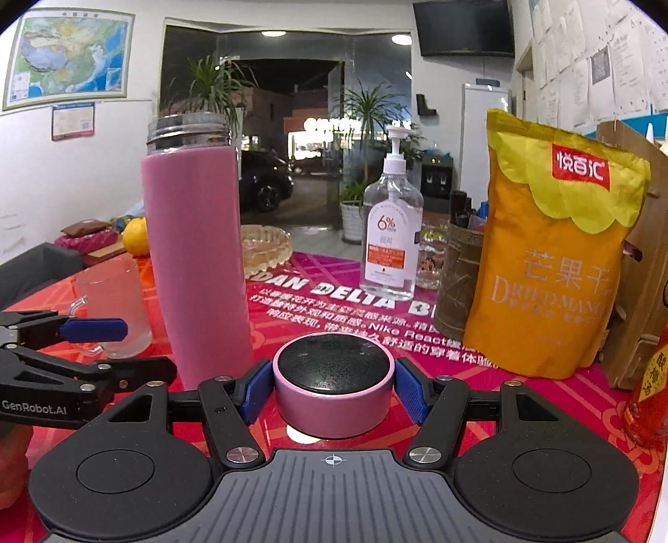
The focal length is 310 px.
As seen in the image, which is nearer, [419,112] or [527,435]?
[527,435]

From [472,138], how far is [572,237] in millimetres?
3488

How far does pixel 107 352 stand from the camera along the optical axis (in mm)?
270

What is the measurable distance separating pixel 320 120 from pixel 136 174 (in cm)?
246.2

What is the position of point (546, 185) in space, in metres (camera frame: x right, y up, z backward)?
(0.192, 0.098, -0.215)

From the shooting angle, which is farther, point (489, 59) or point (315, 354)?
point (489, 59)

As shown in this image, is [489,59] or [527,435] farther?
[489,59]

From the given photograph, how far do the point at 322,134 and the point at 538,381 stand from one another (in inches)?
160.96

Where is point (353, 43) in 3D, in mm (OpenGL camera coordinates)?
(287, 3574, -3309)

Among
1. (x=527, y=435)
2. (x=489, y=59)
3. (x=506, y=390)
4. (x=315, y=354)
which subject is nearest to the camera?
(x=527, y=435)

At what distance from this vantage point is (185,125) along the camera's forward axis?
138 millimetres

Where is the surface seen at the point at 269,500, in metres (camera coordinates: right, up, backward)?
(-0.012, -0.039, -0.047)

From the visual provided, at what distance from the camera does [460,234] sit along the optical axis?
301 mm

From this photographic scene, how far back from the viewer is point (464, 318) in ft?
1.076

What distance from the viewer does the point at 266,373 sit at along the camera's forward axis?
0.110 m

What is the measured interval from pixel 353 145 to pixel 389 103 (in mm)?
764

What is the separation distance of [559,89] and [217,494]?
193.0cm

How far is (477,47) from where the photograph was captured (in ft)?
7.944

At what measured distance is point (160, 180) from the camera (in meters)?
0.142

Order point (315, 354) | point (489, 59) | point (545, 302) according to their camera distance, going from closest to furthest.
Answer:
point (315, 354) < point (545, 302) < point (489, 59)

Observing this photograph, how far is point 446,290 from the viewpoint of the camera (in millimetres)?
343

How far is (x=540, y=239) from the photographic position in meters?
0.234

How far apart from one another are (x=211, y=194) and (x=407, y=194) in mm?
282
